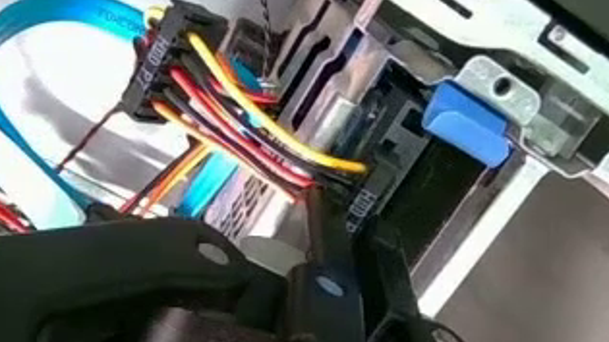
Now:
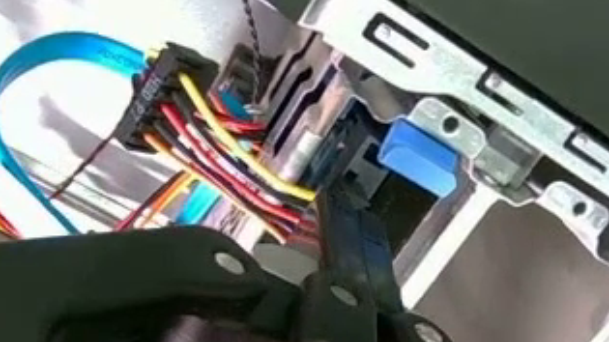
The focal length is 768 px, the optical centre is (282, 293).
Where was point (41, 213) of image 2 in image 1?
[46, 184]
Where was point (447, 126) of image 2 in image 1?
[498, 88]
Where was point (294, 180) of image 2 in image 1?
[325, 151]
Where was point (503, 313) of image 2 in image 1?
[529, 300]
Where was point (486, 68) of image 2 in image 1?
[550, 19]
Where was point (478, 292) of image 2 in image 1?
[498, 279]
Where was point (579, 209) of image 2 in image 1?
out of view
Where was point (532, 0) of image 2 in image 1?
out of view
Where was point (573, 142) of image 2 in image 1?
out of view
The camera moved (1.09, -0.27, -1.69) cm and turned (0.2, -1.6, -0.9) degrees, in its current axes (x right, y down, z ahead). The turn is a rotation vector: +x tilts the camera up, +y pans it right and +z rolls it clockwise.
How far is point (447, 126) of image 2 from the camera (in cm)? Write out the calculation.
In image 1: (498, 88)
Lens distortion: small
Without the rotation = (498, 88) rotated by (-0.2, 1.6, 0.9) degrees = (524, 93)
Shift in x = 524 − 447 = 77 px
Pixels from centre = 524 − 282 = 242 px
Depth = (focal length × move right − pixels from centre × move ahead) ÷ shift = (768 × 1.09 − 242 × (-1.69)) ÷ 77 = (837.12 − (-408.98)) ÷ 77 = 1246.1 ÷ 77 = 16.2 cm
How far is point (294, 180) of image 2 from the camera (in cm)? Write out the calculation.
In image 1: (325, 151)
Lens distortion: small
Without the rotation = (325, 151) rotated by (-0.2, 1.6, 0.9) degrees = (349, 154)
Shift in x = 349 − 294 = 55 px
Pixels from centre = 349 − 282 = 67 px
Depth = (focal length × move right − pixels from centre × move ahead) ÷ shift = (768 × 1.09 − 67 × (-1.69)) ÷ 55 = (837.12 − (-113.23)) ÷ 55 = 950.35 ÷ 55 = 17.3 cm
